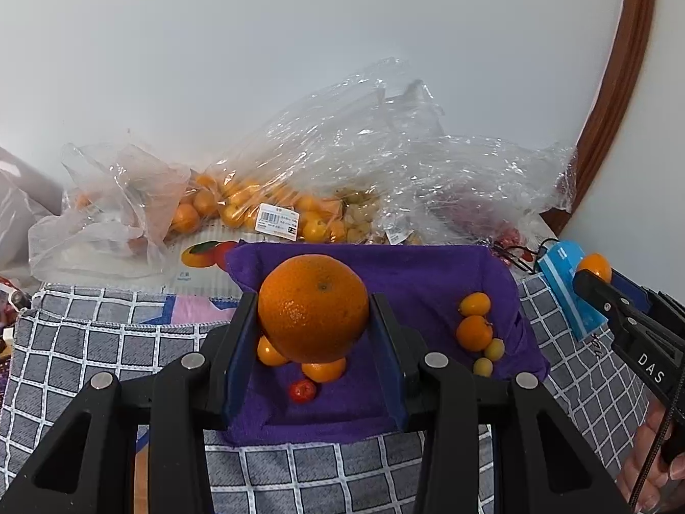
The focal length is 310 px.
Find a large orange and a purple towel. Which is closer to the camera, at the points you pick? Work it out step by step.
Large orange: pixel (314, 303), depth ≈ 10.2 cm
Purple towel: pixel (424, 282), depth ≈ 38.4 cm
Compare the depths: 10.2 < 38.4
Answer: large orange
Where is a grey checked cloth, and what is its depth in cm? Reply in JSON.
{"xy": [362, 485], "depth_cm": 20.2}
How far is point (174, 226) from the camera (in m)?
0.38
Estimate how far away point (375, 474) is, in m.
0.21
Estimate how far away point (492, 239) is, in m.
0.43
